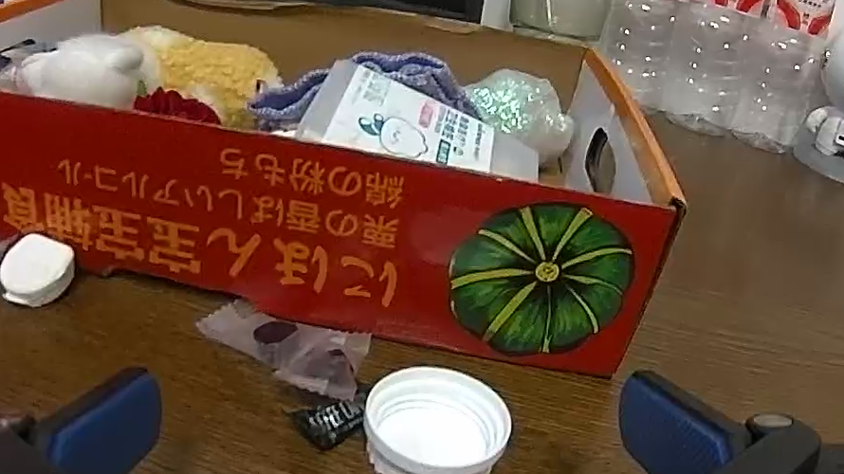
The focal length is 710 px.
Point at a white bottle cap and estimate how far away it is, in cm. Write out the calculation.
Pixel: (437, 430)
Edge pixels: (362, 422), (509, 444)
Apparent size = sqrt((509 - 362)**2 + (444 - 422)**2) = 149 px
Actual size ~ 4.0 cm
Distance from the camera = focal length * actual size / apparent size = 710 * 4.0 / 149 = 19.1 cm
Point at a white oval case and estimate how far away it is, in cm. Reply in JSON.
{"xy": [38, 269], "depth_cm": 23.0}
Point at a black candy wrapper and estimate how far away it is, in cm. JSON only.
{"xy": [328, 421], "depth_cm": 19.4}
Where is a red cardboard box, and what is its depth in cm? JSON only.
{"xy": [219, 189], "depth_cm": 22.4}
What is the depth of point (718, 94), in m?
0.544
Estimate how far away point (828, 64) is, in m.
0.505
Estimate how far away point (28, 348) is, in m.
0.209
